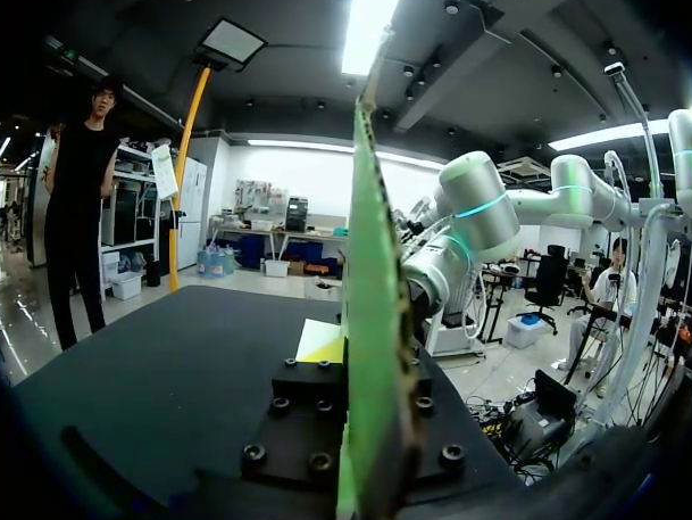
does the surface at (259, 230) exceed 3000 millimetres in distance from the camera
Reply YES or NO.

YES.

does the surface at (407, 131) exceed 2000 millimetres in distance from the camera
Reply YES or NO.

YES.

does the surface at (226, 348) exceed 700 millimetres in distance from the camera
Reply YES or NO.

NO.

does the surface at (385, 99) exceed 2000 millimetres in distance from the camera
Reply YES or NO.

YES.

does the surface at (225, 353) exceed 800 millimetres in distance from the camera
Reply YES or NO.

NO.

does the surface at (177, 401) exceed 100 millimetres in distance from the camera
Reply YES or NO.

YES.

